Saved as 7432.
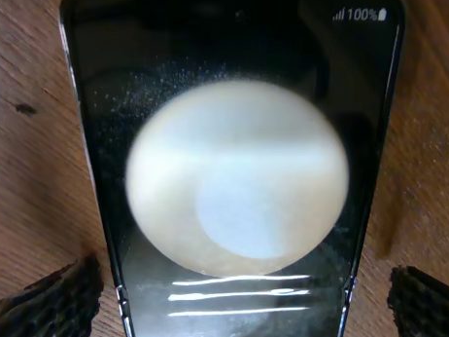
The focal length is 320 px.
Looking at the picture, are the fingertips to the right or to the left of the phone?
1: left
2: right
2

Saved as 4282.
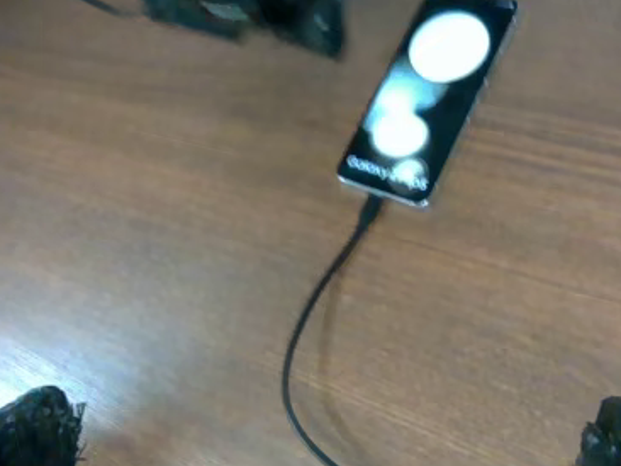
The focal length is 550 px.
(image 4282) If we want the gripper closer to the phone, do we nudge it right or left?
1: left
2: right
2

